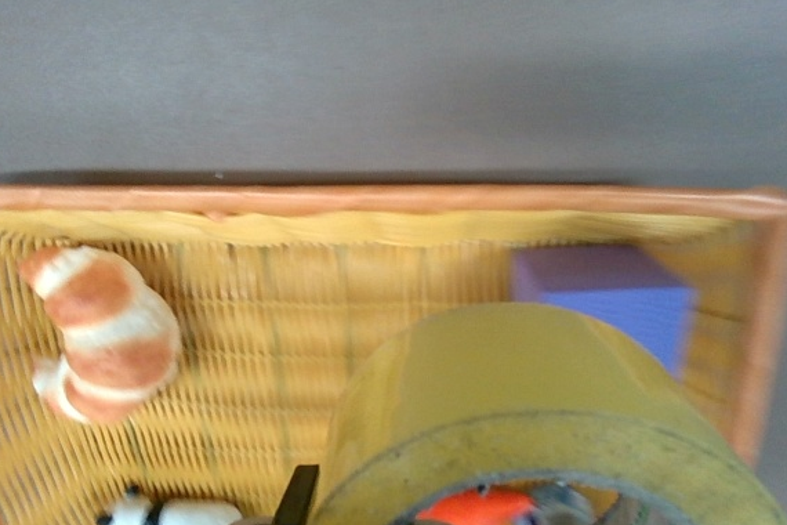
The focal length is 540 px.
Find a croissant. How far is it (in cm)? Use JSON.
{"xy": [119, 329], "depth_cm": 25.3}
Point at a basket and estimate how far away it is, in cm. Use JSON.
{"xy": [285, 282], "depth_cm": 28.9}
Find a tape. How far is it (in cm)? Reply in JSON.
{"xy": [508, 391], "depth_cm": 10.4}
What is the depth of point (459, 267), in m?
0.28
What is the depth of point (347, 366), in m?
0.31
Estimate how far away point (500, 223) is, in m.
0.23
